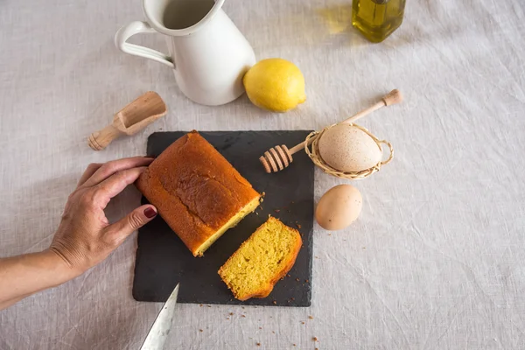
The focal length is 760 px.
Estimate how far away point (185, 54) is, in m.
0.82
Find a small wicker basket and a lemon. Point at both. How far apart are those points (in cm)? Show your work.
Small wicker basket: at (337, 172), depth ≈ 82.6 cm
Lemon: at (275, 85), depth ≈ 84.7 cm
Difference in the image plane ≈ 11.8 cm
Depth difference = 84.7 - 82.6 = 2.1 cm
Straight-line distance = √(difference in the image plane² + depth difference²) = √(11.8² + 2.1²) = 12.0 cm
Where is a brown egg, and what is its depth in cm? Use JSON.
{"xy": [348, 149], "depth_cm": 80.7}
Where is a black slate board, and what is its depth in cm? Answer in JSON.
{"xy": [203, 270], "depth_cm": 85.4}
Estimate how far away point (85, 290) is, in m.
0.87
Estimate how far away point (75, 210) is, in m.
0.84
